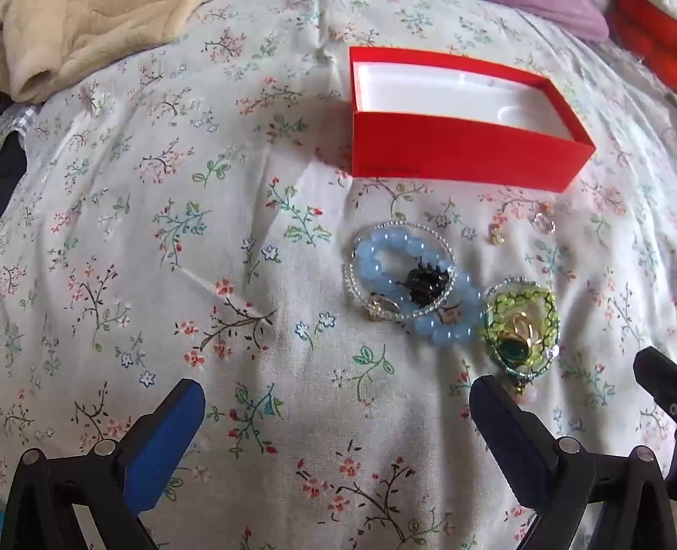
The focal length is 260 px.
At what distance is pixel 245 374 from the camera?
14.9cm

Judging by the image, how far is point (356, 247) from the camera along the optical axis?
0.18 meters

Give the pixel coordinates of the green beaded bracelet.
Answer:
(523, 326)

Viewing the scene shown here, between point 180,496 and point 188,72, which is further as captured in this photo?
point 188,72

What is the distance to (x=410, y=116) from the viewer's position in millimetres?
155

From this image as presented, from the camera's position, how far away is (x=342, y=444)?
0.440 ft

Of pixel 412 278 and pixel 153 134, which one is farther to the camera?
pixel 153 134

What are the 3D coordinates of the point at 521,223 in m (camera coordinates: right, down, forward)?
(0.127, -0.042, 0.185)

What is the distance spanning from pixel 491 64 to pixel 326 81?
15.0 centimetres

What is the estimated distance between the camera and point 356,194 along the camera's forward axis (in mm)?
196

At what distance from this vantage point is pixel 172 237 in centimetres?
18.2

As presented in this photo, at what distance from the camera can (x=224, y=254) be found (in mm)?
176

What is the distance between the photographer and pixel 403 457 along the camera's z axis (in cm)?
13.1

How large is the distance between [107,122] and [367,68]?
1.133 ft

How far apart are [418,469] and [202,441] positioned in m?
0.11

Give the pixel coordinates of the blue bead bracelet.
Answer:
(406, 288)

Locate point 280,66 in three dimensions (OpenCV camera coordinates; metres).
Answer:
(-0.061, -0.227, 0.261)

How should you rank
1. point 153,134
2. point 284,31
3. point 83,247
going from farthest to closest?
point 284,31 > point 153,134 > point 83,247

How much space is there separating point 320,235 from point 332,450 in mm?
119
